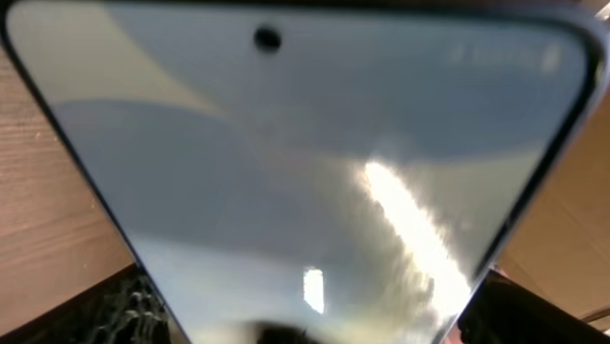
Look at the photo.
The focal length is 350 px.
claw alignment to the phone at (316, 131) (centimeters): right by 0.2, up by 4.5
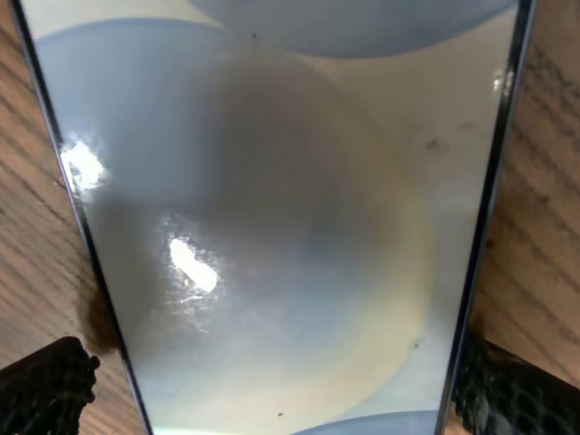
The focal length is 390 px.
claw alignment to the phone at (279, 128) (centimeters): right by 0.1, up by 5.7
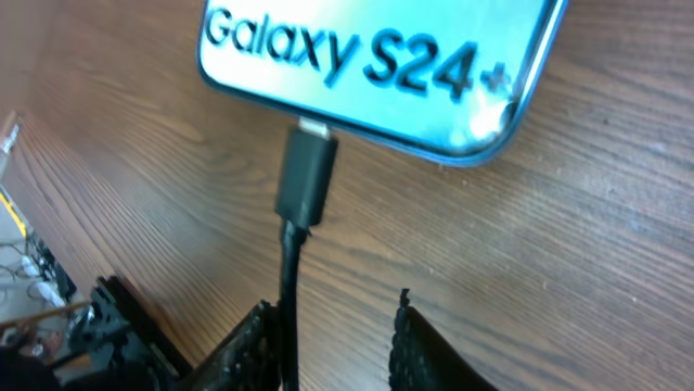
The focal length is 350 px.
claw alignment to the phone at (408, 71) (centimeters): right by 1.1, up by 6.5
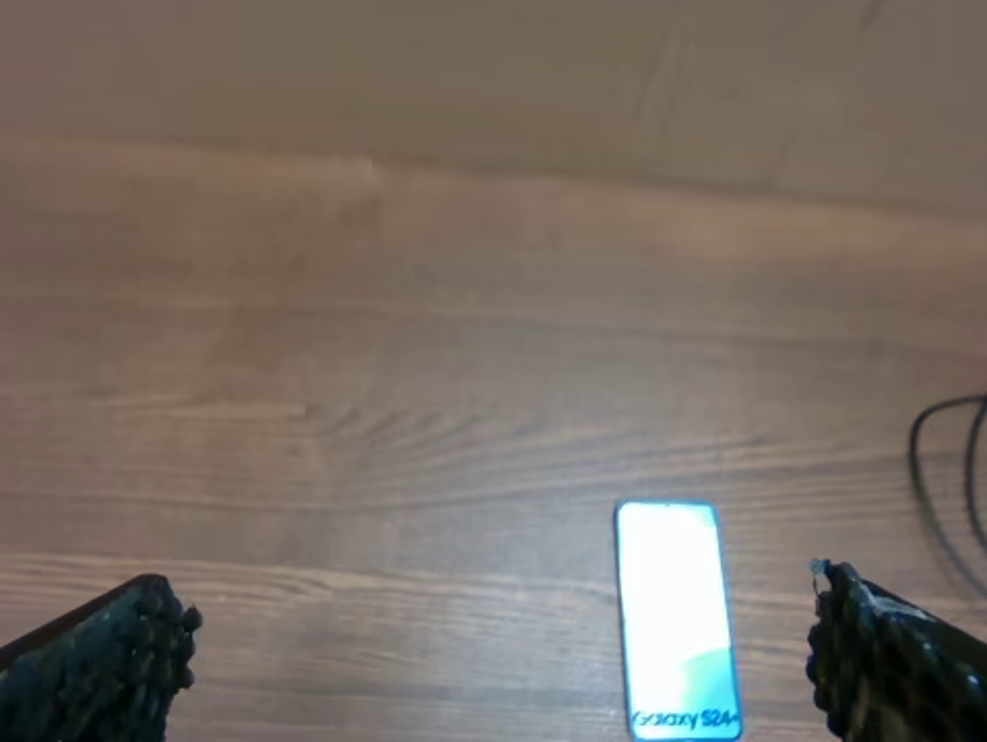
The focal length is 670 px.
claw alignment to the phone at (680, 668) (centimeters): right by 11.9, down by 31.1
